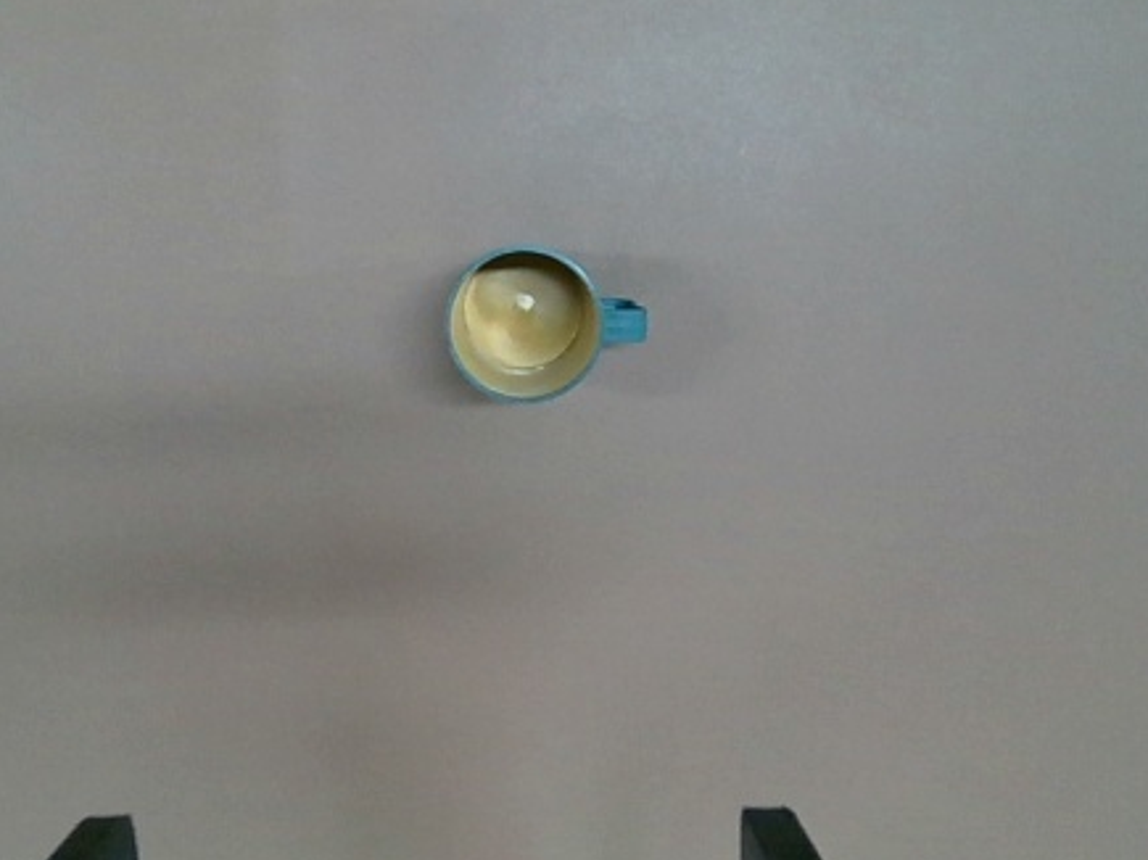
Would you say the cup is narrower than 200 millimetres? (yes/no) Yes.
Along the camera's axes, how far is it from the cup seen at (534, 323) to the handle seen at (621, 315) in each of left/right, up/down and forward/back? 50 millimetres to the right, then 1 millimetre up, then 25 millimetres back.
